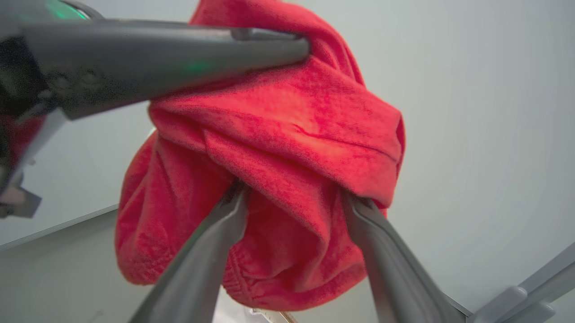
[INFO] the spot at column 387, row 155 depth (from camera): 9.8 centimeters
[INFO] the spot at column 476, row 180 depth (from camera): 51.9 centimeters
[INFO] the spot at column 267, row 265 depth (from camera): 11.2 centimeters
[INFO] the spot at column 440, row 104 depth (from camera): 52.3 centimeters
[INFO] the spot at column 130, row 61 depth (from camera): 6.5 centimeters
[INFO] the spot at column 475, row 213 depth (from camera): 53.7 centimeters
